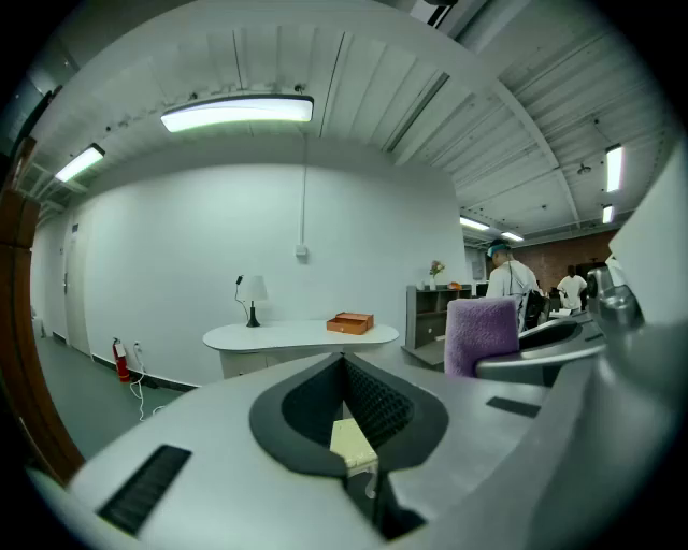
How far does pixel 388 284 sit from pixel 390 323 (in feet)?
1.24

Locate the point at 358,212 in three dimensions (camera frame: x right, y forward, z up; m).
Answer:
(0.153, 1.453, 0.590)

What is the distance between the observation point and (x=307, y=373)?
76 mm

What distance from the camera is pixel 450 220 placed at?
173.1cm

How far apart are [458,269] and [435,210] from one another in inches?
29.71

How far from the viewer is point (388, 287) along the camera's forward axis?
1474 millimetres

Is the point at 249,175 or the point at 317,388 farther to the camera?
the point at 249,175

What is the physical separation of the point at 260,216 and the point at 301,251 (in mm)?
479

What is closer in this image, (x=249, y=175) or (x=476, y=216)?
(x=249, y=175)

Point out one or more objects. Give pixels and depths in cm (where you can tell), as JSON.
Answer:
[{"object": "cloth", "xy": [482, 333], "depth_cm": 9.7}, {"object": "seat", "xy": [352, 446]}]

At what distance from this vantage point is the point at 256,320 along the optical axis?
1.07m

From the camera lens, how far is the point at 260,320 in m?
1.21

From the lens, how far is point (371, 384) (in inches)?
2.81

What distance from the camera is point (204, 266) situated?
1120 mm

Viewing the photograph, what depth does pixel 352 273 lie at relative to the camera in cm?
140.4

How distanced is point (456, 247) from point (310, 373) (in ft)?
7.20

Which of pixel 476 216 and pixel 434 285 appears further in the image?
pixel 476 216

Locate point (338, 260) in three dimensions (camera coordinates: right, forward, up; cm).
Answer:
(-3.4, 138.3, 12.6)
